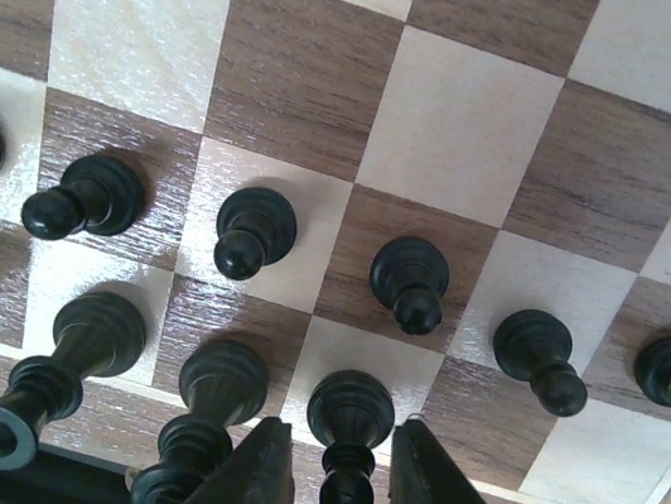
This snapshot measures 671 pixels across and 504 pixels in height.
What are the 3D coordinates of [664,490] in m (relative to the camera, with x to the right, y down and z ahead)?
(0.080, 0.058, 0.115)

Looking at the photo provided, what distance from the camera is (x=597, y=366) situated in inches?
4.19

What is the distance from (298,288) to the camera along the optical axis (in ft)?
0.34

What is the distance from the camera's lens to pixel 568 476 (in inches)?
4.55

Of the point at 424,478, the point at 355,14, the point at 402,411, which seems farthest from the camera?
the point at 402,411

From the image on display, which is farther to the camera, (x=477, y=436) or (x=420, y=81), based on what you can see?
(x=477, y=436)

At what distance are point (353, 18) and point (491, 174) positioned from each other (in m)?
0.04

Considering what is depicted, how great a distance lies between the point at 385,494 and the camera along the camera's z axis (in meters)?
0.12

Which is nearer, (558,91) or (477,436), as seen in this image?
(558,91)

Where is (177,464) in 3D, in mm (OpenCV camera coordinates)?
(-25, 34, 77)

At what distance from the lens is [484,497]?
0.12 m

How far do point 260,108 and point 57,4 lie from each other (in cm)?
4.0

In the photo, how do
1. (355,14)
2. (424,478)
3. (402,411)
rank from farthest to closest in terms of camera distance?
1. (402,411)
2. (355,14)
3. (424,478)

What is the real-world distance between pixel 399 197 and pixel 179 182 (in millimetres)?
44

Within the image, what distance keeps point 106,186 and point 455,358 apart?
3.11 inches

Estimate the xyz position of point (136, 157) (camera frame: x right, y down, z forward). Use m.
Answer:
(-0.039, -0.019, 0.098)

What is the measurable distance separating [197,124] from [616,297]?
91 millimetres

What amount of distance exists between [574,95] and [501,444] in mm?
77

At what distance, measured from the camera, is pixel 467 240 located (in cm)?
9.9

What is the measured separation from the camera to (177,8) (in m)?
0.09

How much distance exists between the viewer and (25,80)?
9.5 centimetres

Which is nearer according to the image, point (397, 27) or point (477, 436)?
point (397, 27)

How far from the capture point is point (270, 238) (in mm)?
89
